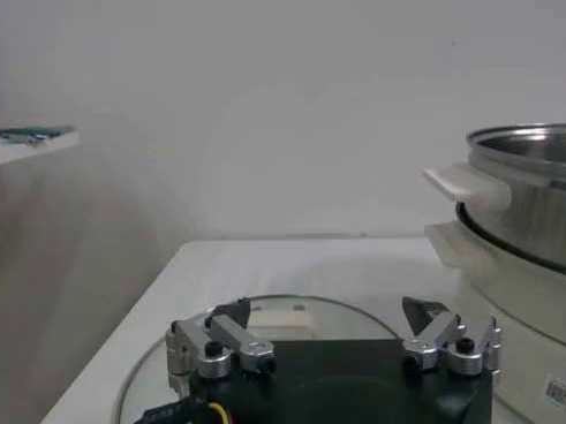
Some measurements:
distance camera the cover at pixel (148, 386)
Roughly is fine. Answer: 37 cm
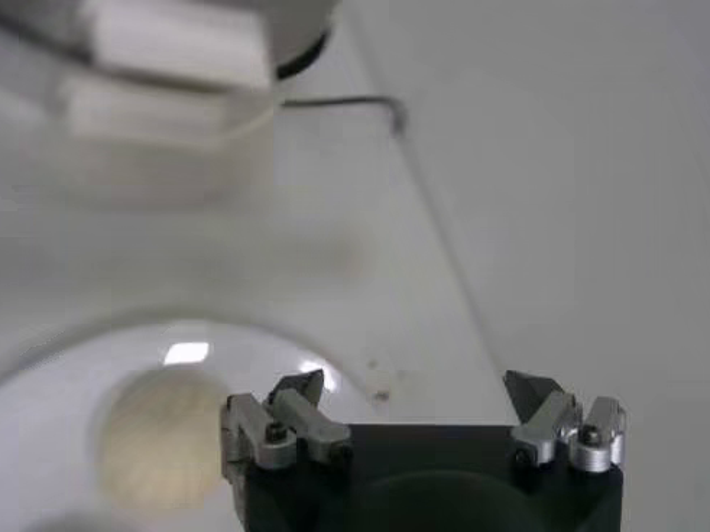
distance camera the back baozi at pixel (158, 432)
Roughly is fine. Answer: 31 cm
